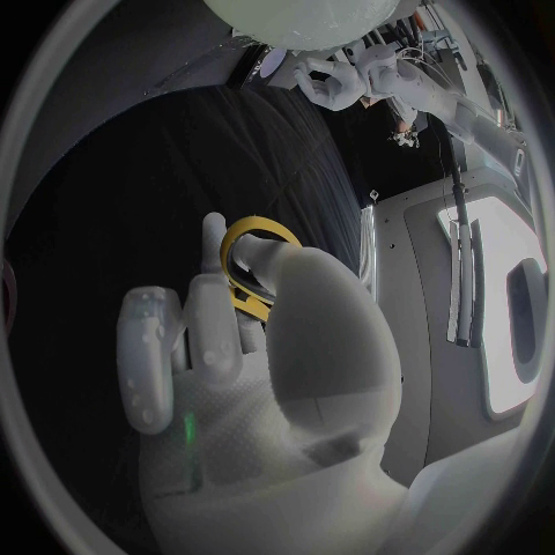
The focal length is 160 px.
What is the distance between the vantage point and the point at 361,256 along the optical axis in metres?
1.881

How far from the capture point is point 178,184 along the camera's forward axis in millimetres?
415

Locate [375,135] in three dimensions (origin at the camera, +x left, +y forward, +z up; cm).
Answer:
(-153.0, 166.3, 168.6)

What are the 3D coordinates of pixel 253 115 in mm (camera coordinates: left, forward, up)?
(109, 709, 745)

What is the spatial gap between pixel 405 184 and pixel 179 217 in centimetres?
311.0

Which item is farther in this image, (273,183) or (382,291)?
(382,291)

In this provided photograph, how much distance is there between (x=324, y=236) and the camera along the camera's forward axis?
113.5 cm

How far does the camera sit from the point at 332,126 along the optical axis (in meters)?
1.815

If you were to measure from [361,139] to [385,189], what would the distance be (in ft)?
2.624

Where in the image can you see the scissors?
[230, 246]

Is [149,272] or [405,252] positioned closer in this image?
[149,272]

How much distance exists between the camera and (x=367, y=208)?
91.46 inches

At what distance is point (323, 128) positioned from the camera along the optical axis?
162.4 cm

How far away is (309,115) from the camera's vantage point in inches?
53.54

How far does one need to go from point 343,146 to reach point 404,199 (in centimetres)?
119.6

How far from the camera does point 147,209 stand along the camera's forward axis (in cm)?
34.5

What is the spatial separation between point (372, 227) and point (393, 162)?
3.211 feet

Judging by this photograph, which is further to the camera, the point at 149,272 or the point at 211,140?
the point at 211,140
